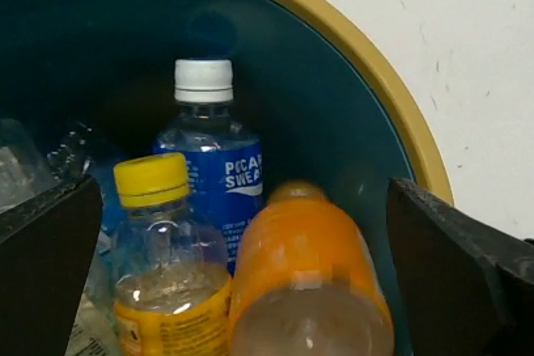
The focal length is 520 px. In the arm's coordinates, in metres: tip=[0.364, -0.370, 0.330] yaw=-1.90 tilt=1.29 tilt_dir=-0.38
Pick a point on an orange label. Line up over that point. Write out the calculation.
Orange label: pixel (166, 344)
Spot straight below the gripper: (213, 244)
Gap right in the image ≈ -0.017 m
Gap up in the image ≈ -0.043 m
Image right, in the arm's axes = (cos(yaw), sin(yaw)) = (cos(-1.90), sin(-1.90)) = (-0.323, -0.946)
Image up, in the arm's axes = (-sin(yaw), cos(yaw)) = (0.946, -0.323)
Move = gap right × image right + gap up × image up = -0.017 × (-0.323, -0.946) + (-0.043) × (0.946, -0.323) = (-0.035, 0.030) m
New position = tip + move = (0.364, -0.370) + (-0.035, 0.030) = (0.329, -0.340) m
Length of the move = √((-0.035)² + 0.030²) = 0.046 m
Lined up before moving (within 0.02 m)? 0.046 ≥ 0.02, so no
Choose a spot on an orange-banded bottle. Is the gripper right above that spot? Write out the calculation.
Orange-banded bottle: pixel (169, 255)
Spot straight below the gripper: (213, 244)
Gap right in the image ≈ -0.019 m
Gap up in the image ≈ -0.006 m
Image right, in the arm's axes = (cos(yaw), sin(yaw)) = (cos(-1.90), sin(-1.90)) = (-0.323, -0.946)
Image up, in the arm's axes = (-sin(yaw), cos(yaw)) = (0.946, -0.323)
Move = gap right × image right + gap up × image up = -0.019 × (-0.323, -0.946) + (-0.006) × (0.946, -0.323) = (0.000, 0.020) m
New position = tip + move = (0.364, -0.370) + (0.000, 0.020) = (0.364, -0.350) m
Length of the move = √(0.000² + 0.020²) = 0.02000 m
Lined up (within 0.02 m)? 0.02000 ≥ 0.02, so no
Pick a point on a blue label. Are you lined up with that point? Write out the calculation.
Blue label: pixel (224, 177)
Spot straight below the gripper: (213, 244)
Gap right in the image ≈ 0.006 m
Gap up in the image ≈ 0.036 m
Image right, in the arm's axes = (cos(yaw), sin(yaw)) = (cos(-1.90), sin(-1.90)) = (-0.323, -0.946)
Image up, in the arm's axes = (-sin(yaw), cos(yaw)) = (0.946, -0.323)
Move = gap right × image right + gap up × image up = 0.006 × (-0.323, -0.946) + 0.036 × (0.946, -0.323) = (0.032, -0.017) m
New position = tip + move = (0.364, -0.370) + (0.032, -0.017) = (0.396, -0.387) m
Length of the move = √(0.032² + (-0.017)²) = 0.036 m
Lined up (within 0.02 m)? 0.036 ≥ 0.02, so no
